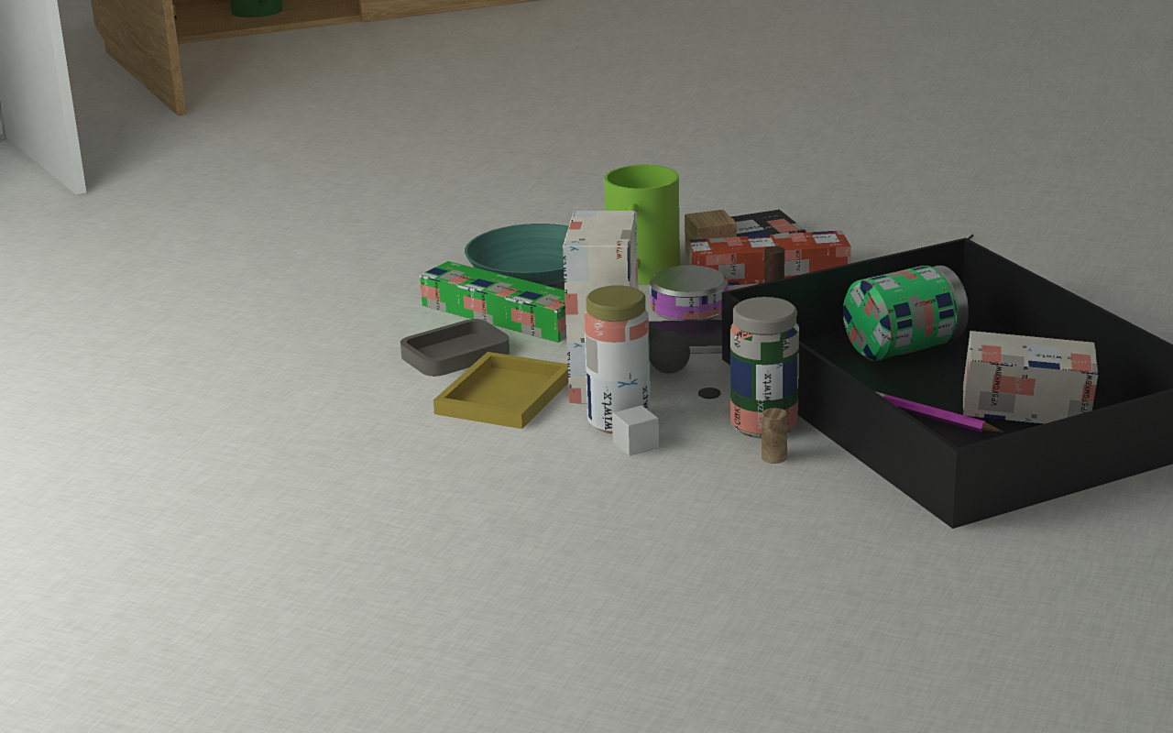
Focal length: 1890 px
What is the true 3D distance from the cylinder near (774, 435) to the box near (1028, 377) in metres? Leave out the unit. 0.25
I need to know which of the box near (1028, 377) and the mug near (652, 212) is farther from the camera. mug
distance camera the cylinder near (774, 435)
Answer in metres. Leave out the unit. 1.72
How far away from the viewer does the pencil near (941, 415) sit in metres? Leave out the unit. 1.79
